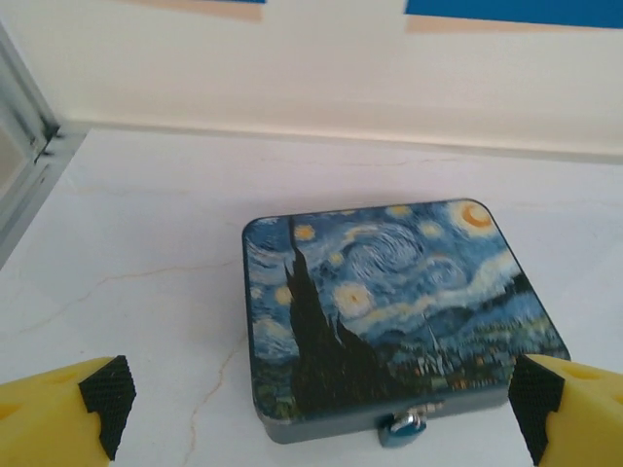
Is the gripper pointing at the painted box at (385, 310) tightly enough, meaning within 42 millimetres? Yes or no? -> No.
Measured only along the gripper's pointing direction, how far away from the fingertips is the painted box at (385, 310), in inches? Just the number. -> 4
